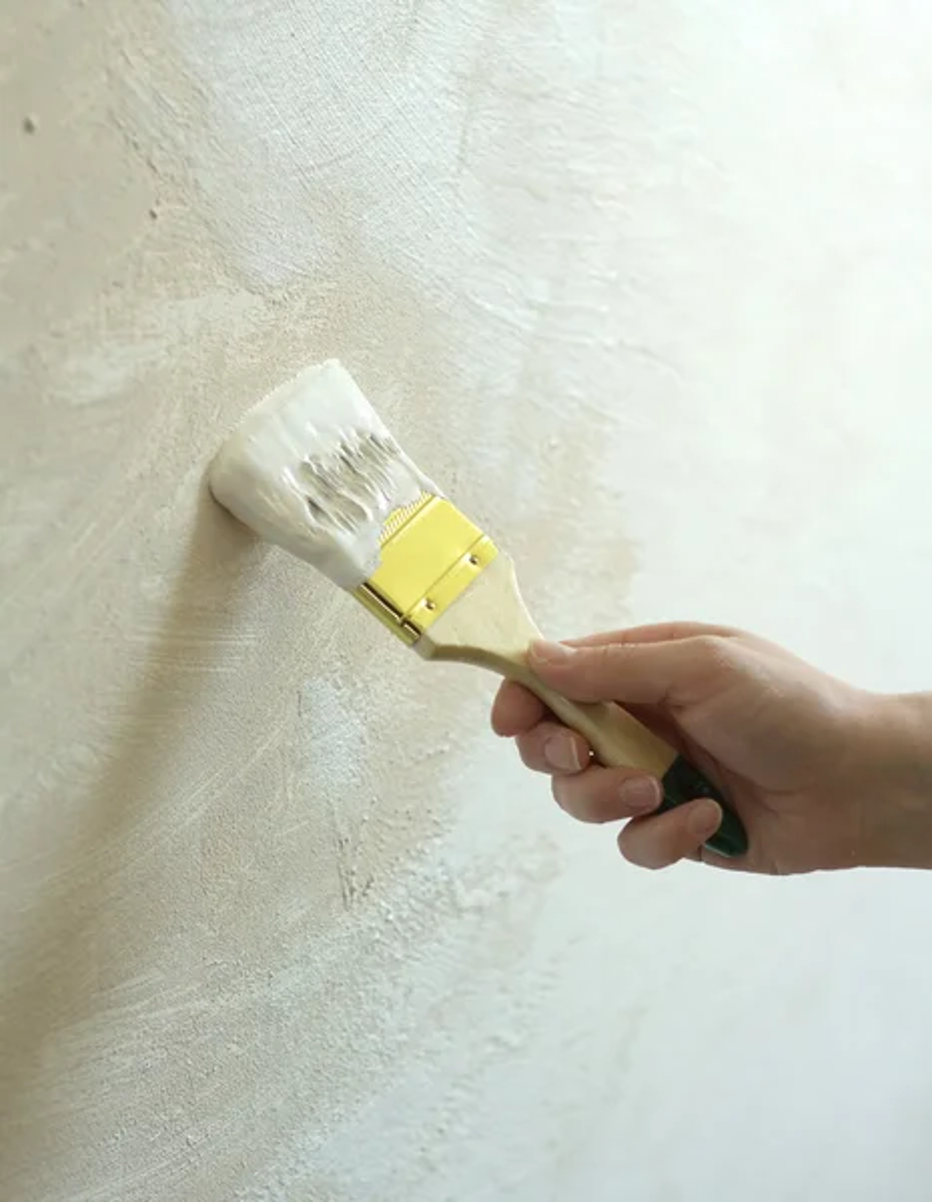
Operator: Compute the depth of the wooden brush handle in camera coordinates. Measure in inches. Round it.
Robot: 24 in
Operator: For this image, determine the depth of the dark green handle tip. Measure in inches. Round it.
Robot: 24 in
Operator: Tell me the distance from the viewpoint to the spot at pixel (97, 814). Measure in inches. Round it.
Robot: 22 in
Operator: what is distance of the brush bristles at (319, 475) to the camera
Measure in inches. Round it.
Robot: 22 in
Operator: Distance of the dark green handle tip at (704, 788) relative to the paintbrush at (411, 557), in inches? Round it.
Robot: 5 in
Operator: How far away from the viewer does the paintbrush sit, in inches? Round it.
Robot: 22 in
